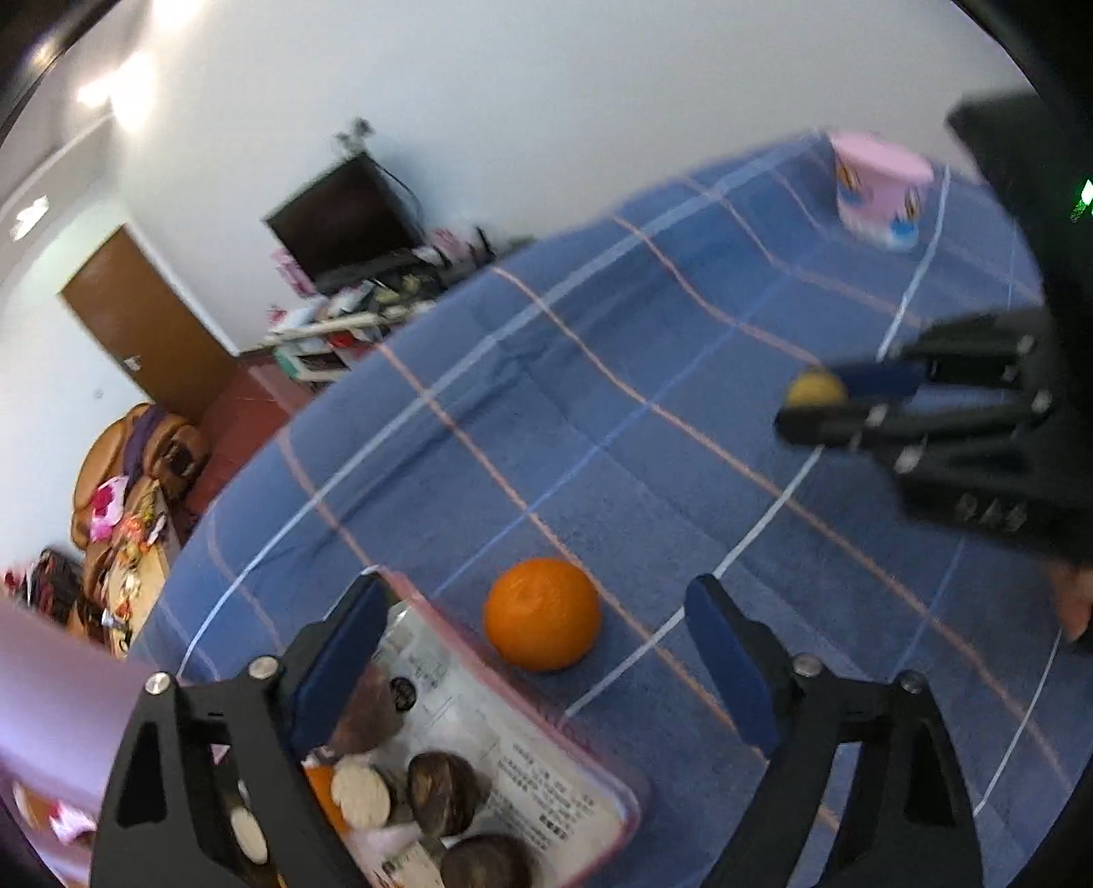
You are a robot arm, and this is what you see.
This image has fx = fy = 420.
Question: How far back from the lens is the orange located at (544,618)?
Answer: 148 mm

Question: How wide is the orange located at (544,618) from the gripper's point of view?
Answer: 47 mm

